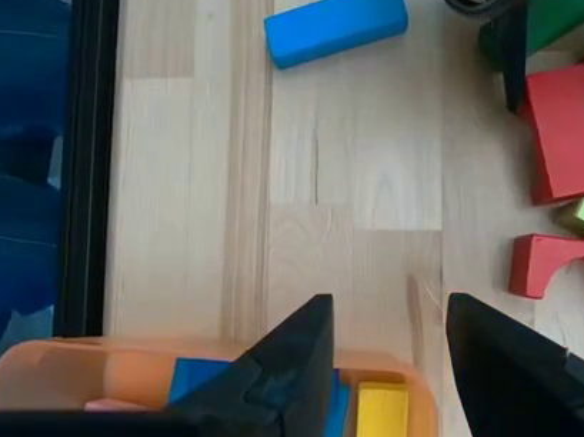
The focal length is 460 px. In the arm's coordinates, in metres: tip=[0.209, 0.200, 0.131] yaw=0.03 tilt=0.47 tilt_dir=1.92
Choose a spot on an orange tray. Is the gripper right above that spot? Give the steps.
Orange tray: pixel (57, 373)
Going straight down, the gripper lands at: (414, 292)
Offset right in the picture ≈ -0.164 m
Offset up in the picture ≈ -0.036 m
Picture right, in the arm's axes = (cos(yaw), sin(yaw)) = (cos(0.03), sin(0.03)) = (1.000, 0.030)
Picture up, in the arm's axes = (-sin(yaw), cos(yaw)) = (-0.030, 1.000)
Move = offset right × picture right + offset up × picture up = -0.164 × (1.000, 0.030) + (-0.036) × (-0.030, 1.000) = (-0.163, -0.041) m
New position = tip + move = (0.209, 0.200) + (-0.163, -0.041) = (0.046, 0.159) m
Distance to move = √((-0.163)² + (-0.041)²) = 0.168 m
Lined up (within 0.02 m)? 0.168 ≥ 0.02, so no
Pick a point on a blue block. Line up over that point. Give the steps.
Blue block: pixel (356, 17)
Going straight down, the gripper lands at: (414, 292)
Offset right in the picture ≈ -0.028 m
Offset up in the picture ≈ 0.143 m
Picture right, in the arm's axes = (cos(yaw), sin(yaw)) = (cos(0.03), sin(0.03)) = (1.000, 0.030)
Picture up, in the arm's axes = (-sin(yaw), cos(yaw)) = (-0.030, 1.000)
Move = offset right × picture right + offset up × picture up = -0.028 × (1.000, 0.030) + 0.143 × (-0.030, 1.000) = (-0.032, 0.142) m
New position = tip + move = (0.209, 0.200) + (-0.032, 0.142) = (0.177, 0.342) m
Distance to move = √((-0.032)² + 0.142²) = 0.146 m
Already lined up (within 0.02 m)? 0.146 ≥ 0.02, so no
